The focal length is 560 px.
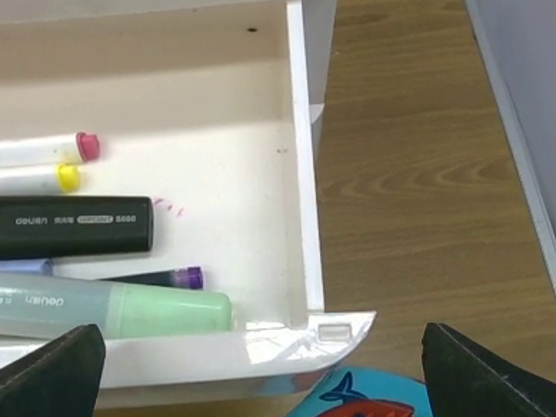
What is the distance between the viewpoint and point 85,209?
0.228 meters

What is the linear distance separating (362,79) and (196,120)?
0.829 ft

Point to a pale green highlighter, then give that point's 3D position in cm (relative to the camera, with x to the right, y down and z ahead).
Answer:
(65, 304), at (-7.8, 3.5, 20.3)

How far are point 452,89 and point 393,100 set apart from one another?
2.03 inches

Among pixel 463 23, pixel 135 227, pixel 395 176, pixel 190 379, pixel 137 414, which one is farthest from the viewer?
pixel 463 23

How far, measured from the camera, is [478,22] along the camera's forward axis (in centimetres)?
52.1

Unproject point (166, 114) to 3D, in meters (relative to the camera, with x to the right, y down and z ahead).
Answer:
(-0.051, -0.042, 0.262)

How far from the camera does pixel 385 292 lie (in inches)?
15.59

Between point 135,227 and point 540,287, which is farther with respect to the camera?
point 540,287

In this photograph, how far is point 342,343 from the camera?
0.520 ft

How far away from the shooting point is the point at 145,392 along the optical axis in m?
0.169

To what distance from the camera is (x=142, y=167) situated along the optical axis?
0.823 ft

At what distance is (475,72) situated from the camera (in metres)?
0.484

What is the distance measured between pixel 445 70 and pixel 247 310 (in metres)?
0.339

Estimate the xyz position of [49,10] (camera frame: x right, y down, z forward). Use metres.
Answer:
(-0.076, -0.066, 0.194)

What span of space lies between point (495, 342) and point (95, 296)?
0.944ft

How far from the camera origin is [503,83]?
49.9 cm

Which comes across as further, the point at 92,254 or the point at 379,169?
the point at 379,169

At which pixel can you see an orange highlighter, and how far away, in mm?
(16,227), 224 mm
